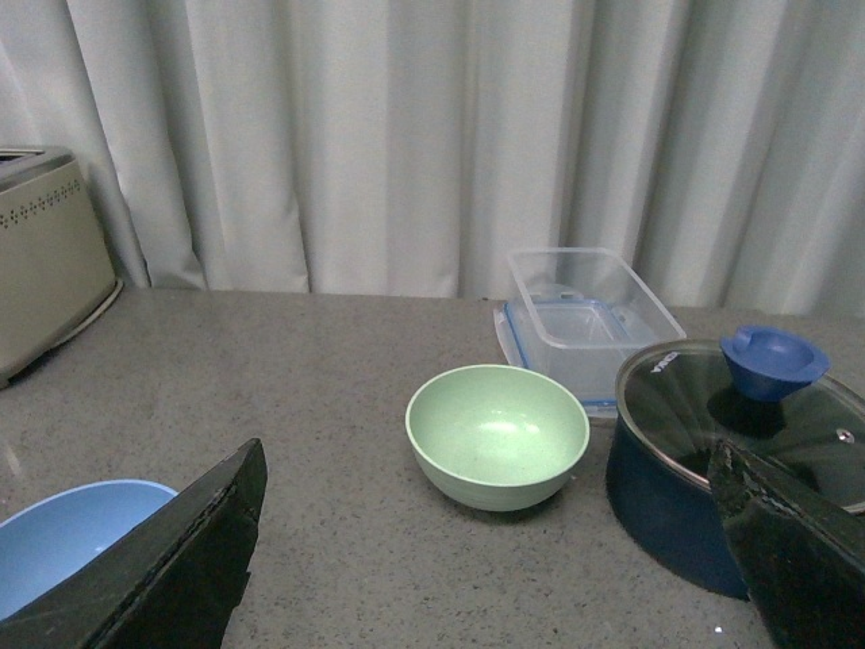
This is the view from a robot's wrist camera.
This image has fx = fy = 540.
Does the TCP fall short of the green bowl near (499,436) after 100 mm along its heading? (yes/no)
Yes
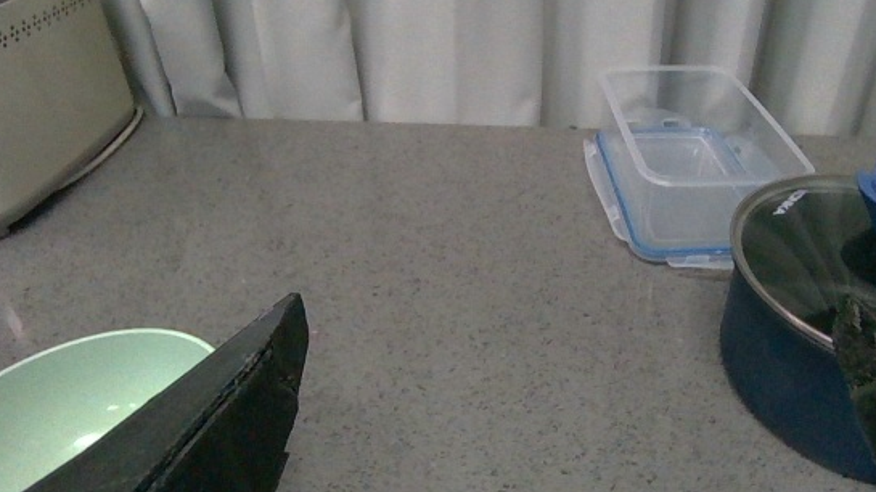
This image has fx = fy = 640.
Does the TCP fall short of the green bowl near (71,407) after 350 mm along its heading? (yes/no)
No
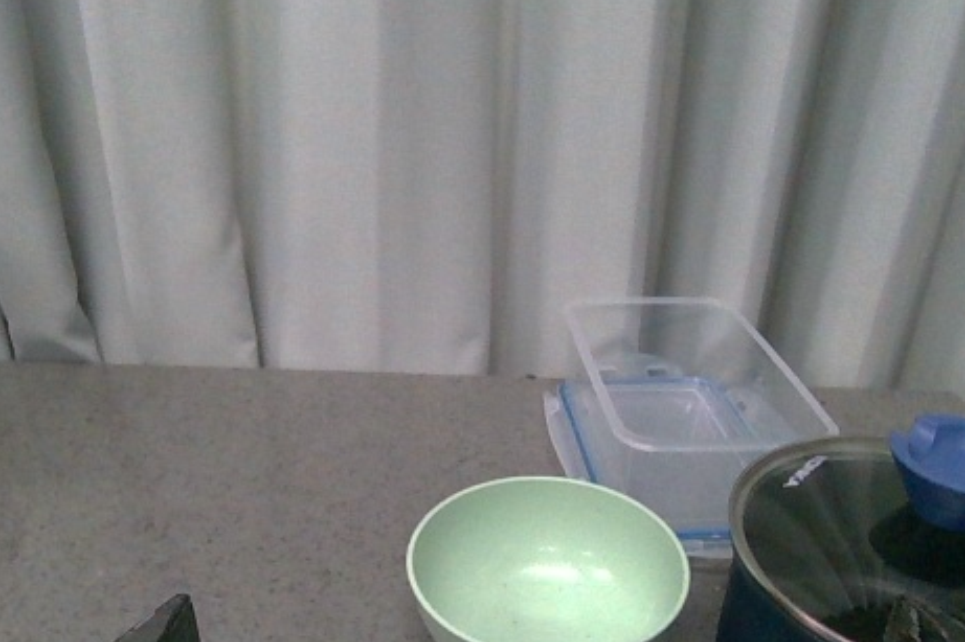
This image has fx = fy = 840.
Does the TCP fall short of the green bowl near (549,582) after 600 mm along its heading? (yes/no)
No
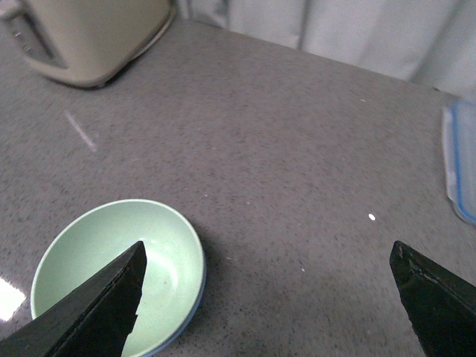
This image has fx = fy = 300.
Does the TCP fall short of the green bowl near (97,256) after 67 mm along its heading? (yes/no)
Yes
